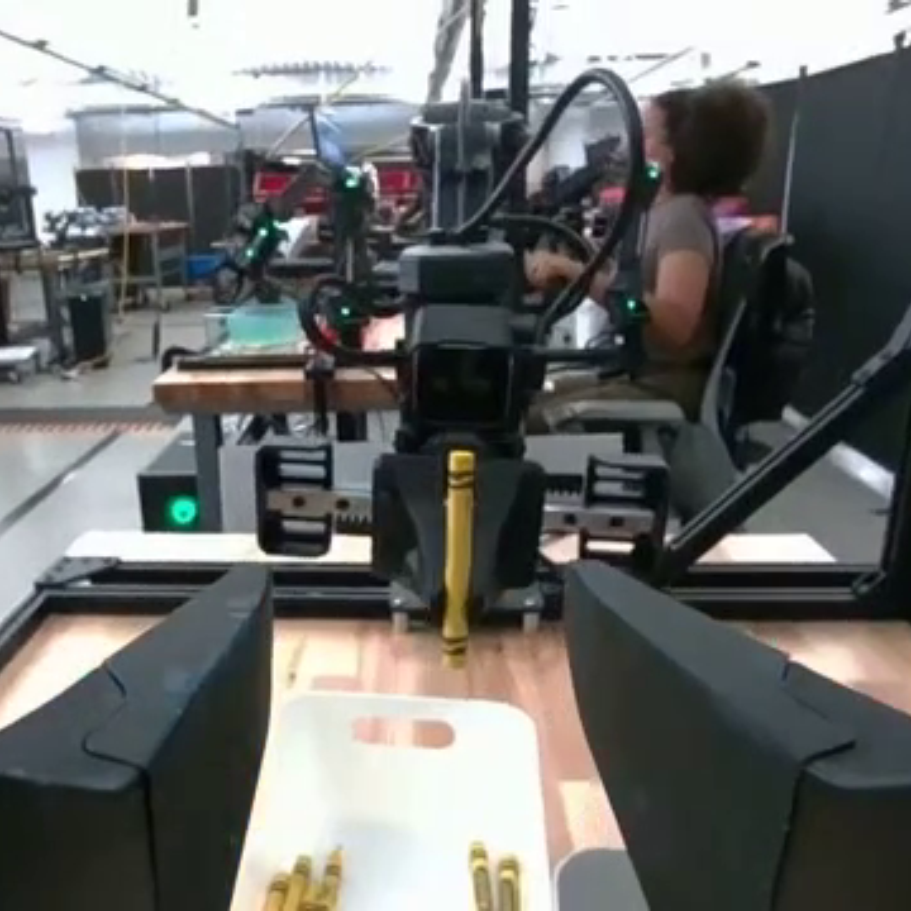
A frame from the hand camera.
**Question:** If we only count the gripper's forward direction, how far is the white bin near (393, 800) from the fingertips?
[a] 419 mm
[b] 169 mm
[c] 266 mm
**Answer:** c

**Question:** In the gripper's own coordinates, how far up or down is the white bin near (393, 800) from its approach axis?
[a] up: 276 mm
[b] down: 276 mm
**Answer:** b

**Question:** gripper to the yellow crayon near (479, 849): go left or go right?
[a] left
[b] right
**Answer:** b

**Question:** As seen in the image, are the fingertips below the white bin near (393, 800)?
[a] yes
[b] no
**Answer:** b

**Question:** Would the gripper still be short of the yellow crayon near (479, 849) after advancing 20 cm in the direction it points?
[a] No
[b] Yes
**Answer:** b

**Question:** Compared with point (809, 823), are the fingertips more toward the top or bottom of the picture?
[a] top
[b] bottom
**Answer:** a

